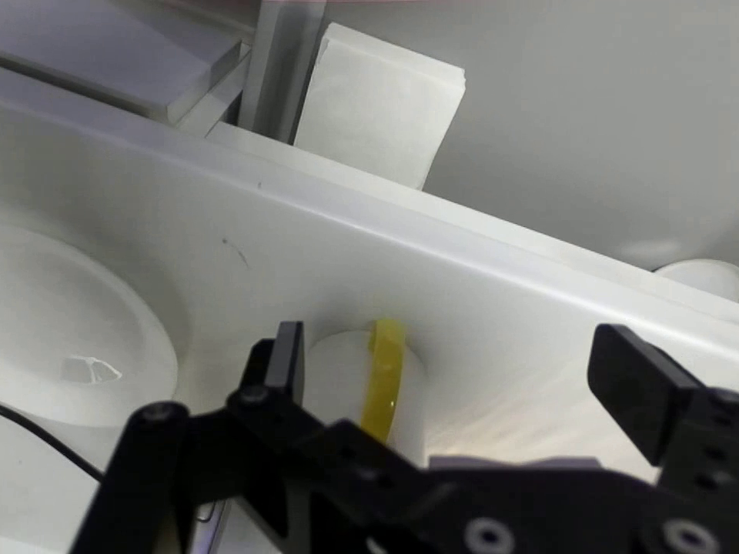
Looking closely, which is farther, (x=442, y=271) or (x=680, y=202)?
(x=680, y=202)

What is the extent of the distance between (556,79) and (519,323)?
0.701 feet

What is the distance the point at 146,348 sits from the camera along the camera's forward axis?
1.121ft

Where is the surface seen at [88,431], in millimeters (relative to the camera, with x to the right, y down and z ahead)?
(-235, 129, 429)

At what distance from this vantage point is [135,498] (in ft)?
0.27

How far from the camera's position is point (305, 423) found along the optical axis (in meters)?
0.10

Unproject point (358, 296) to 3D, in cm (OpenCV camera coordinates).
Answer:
(-0.7, 1.2, 31.2)

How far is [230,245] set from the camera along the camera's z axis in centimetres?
29.7

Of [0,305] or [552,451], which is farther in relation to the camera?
[552,451]

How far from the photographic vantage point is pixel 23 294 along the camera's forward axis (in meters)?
0.33

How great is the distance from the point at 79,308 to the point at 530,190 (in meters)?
0.37

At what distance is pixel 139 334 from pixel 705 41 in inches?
17.53

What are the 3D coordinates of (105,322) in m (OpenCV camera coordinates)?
(-0.172, 0.030, 0.335)

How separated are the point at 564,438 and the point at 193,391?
0.874 feet

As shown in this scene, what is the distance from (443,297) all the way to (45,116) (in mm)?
232

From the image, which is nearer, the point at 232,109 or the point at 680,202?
the point at 232,109

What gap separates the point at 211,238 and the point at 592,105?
12.45 inches

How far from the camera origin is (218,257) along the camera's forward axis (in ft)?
0.99

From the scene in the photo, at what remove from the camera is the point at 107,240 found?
0.30m

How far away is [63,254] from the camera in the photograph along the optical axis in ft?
0.99

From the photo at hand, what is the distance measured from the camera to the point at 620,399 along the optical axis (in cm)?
14.8

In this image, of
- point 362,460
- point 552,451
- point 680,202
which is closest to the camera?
point 362,460

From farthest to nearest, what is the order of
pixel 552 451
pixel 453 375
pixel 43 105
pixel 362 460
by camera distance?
pixel 552 451 → pixel 453 375 → pixel 43 105 → pixel 362 460
